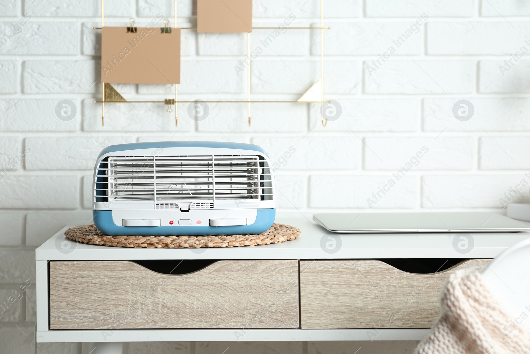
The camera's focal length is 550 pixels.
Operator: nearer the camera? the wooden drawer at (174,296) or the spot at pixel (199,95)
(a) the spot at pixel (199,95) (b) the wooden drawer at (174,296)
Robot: (b)
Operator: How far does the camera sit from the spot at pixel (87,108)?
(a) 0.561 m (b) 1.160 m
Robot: (b)
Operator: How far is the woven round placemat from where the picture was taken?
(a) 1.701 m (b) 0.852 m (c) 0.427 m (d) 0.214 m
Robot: (b)
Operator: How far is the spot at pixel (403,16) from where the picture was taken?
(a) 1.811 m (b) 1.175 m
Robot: (b)
